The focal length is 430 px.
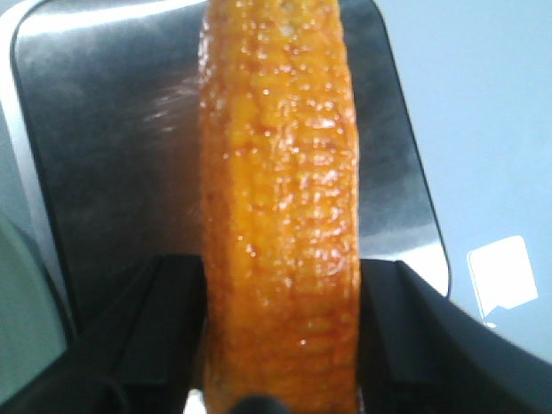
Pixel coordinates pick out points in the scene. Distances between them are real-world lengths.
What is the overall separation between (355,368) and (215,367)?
0.102 ft

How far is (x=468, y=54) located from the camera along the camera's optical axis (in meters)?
0.254

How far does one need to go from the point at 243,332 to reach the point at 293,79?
56mm

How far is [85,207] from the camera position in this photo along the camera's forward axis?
138 mm

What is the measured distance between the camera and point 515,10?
27.4cm

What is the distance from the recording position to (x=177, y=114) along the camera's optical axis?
5.79 inches

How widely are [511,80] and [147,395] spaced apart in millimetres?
275

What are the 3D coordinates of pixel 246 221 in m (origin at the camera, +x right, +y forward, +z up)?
(-0.006, 0.093, -0.003)

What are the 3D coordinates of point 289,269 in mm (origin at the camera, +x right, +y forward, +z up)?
(3, 94, -13)

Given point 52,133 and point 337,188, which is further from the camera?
point 52,133

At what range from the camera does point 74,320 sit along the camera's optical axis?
0.453ft

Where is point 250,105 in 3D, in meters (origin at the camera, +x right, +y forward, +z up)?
(-0.006, 0.093, 0.022)

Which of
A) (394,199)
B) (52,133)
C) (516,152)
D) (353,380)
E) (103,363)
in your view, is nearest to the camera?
(103,363)

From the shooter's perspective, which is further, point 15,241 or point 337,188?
point 15,241

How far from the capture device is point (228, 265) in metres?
0.094

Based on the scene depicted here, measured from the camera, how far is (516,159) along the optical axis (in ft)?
0.852

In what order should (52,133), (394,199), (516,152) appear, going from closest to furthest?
(52,133) → (394,199) → (516,152)

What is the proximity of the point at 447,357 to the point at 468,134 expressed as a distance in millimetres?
197

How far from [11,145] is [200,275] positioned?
91mm

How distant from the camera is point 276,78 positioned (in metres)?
0.093

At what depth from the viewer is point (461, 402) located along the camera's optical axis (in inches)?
2.96

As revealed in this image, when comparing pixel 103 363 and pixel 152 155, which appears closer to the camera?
pixel 103 363
